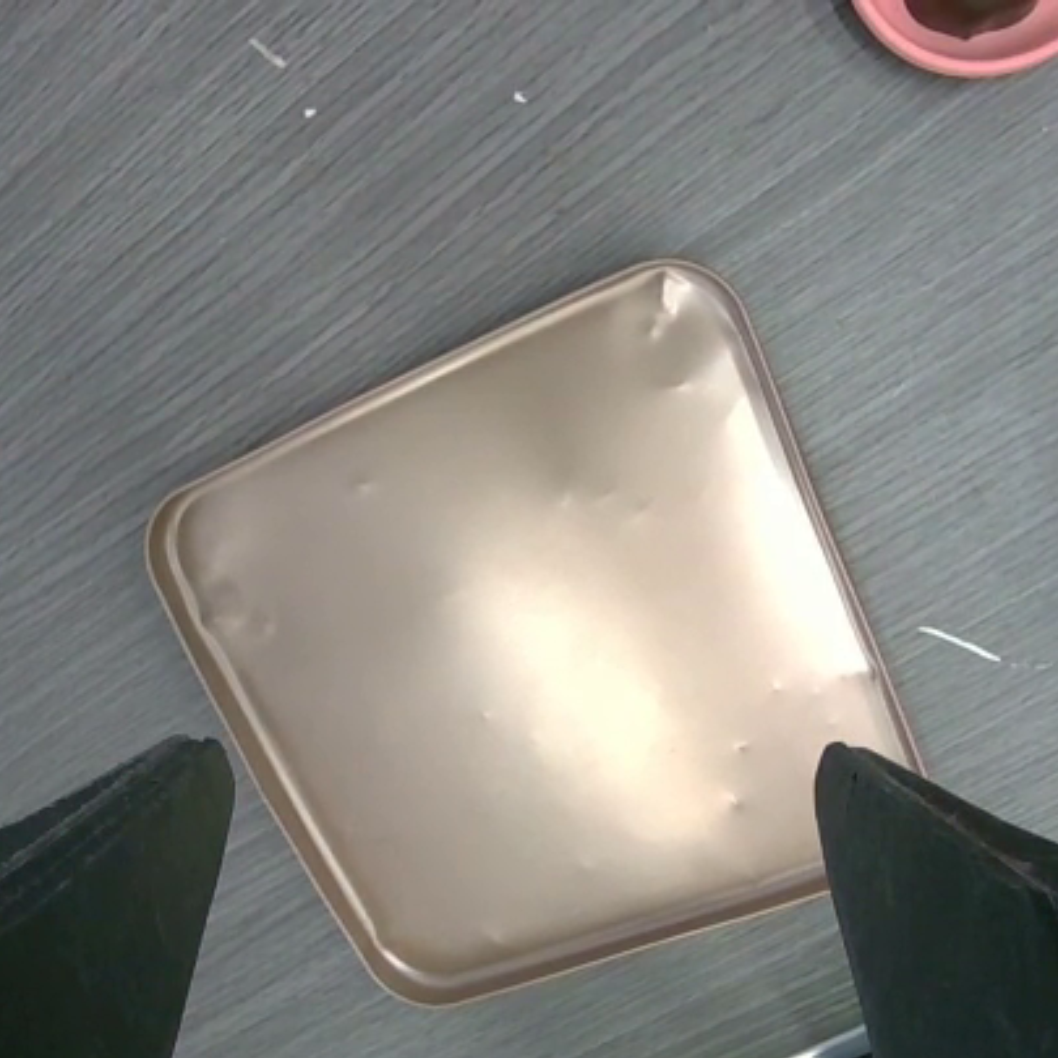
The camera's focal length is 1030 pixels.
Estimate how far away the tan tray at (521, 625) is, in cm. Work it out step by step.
Real span ≈ 18.9 cm
Edges: (414, 374), (680, 933)
Span in the image = √((680 − 414)² + (933 − 374)²) = 619 px
Distance from the camera = focal length × real span ÷ span in the image = 1030 × 18.9 ÷ 619 = 31.4 cm
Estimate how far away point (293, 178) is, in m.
0.27
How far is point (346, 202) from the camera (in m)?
0.27
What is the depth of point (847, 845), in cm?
13.5
